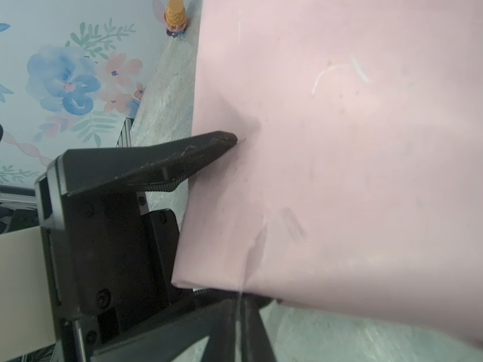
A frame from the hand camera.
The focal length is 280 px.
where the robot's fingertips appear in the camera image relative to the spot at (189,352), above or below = above
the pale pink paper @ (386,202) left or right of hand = right
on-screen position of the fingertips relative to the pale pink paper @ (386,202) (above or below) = below
